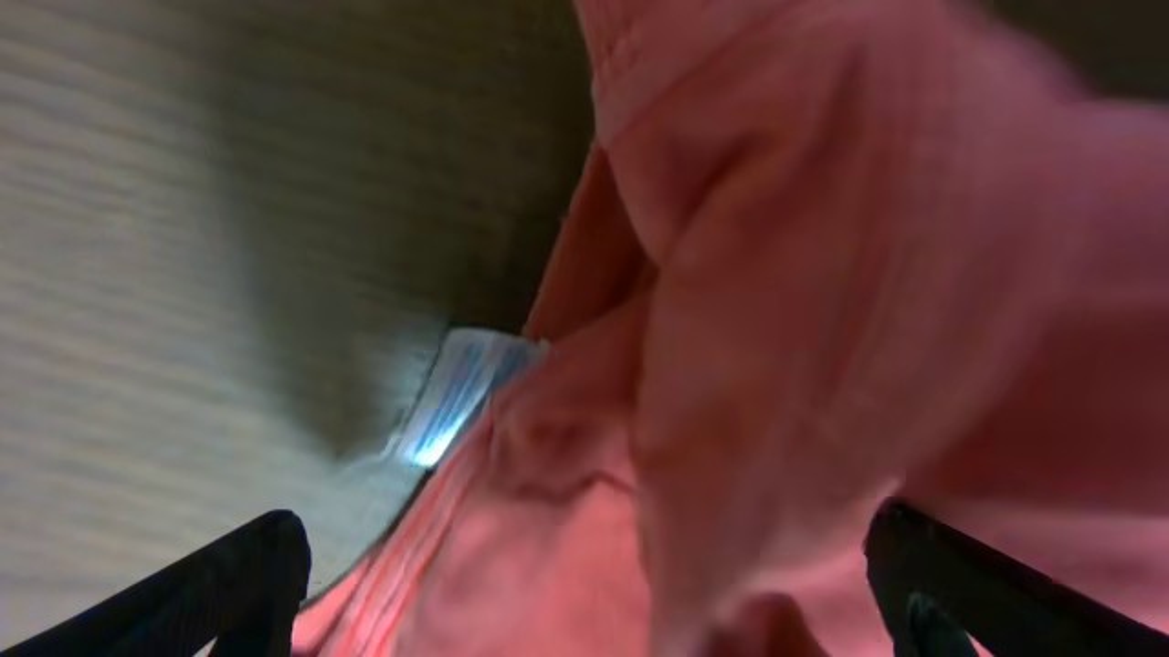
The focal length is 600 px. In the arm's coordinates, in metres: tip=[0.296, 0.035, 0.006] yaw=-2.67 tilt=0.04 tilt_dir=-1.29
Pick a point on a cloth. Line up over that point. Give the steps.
Cloth: pixel (585, 594)
Where the gripper would land: (582, 505)
Gap right in the picture ≈ 0.000 m
Gap up in the picture ≈ -0.021 m
Picture right, in the arm's axes = (cos(yaw), sin(yaw)) = (cos(-2.67), sin(-2.67)) = (-0.891, -0.454)
Picture up, in the arm's axes = (-sin(yaw), cos(yaw)) = (0.454, -0.891)
Move = gap right · picture right + gap up · picture up = 0.000 · (-0.891, -0.454) + (-0.021) · (0.454, -0.891) = (-0.010, 0.019) m
Goal = tip + move = (0.296, 0.035) + (-0.010, 0.019) = (0.286, 0.054) m
Length of the move = √((-0.010)² + 0.019²) = 0.021 m
Lined up to begin with (within 0.02 m)? 0.021 ≥ 0.02, so no
